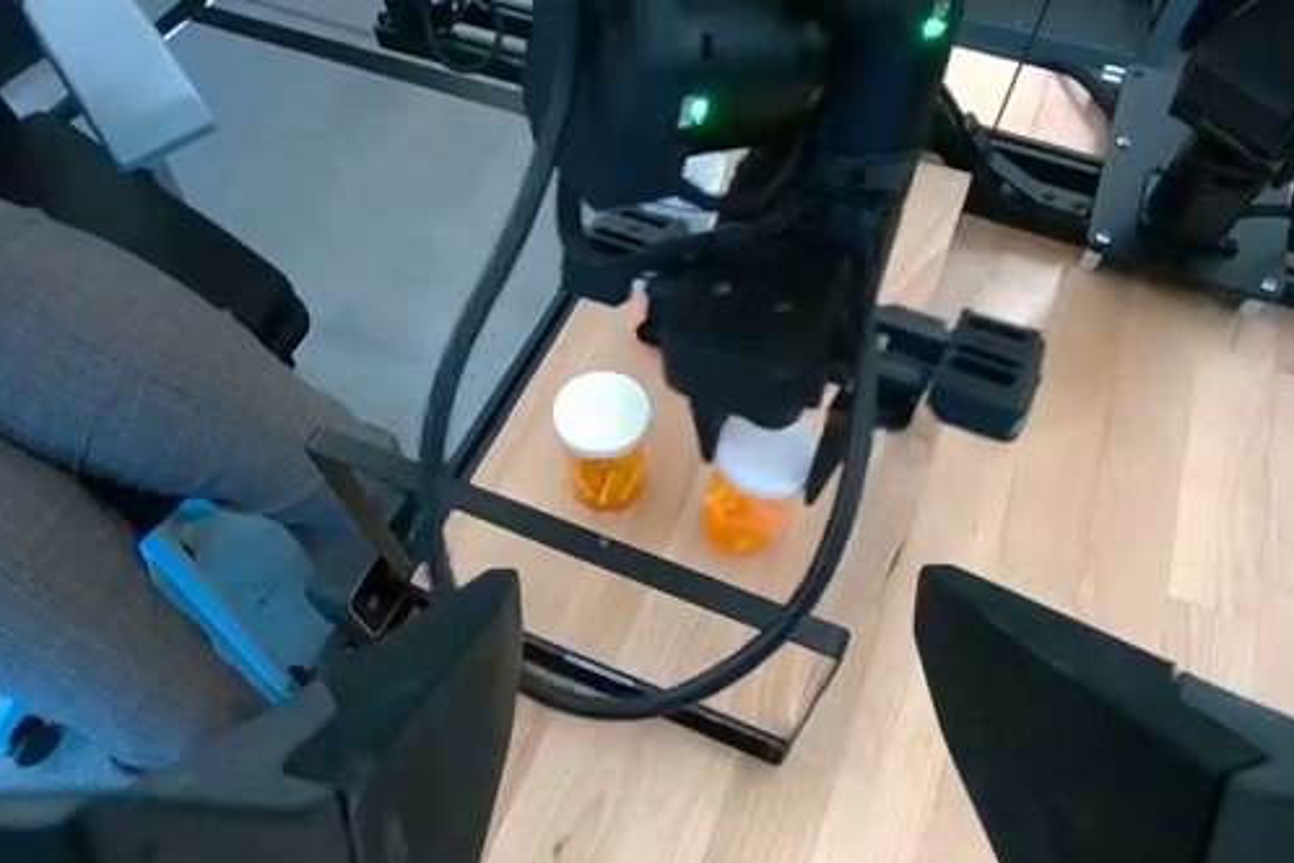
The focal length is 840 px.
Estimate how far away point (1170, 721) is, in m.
0.07
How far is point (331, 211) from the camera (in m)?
1.88
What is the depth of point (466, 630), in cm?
8.4
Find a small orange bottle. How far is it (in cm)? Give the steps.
Location: (601, 404)
Opposite edges: (562, 441), (643, 441)
Span in the image = 643 - 562 = 81 px
True span ≈ 3.7 cm
Depth = focal length × true span / span in the image = 840 × 3.7 / 81 = 38.4 cm
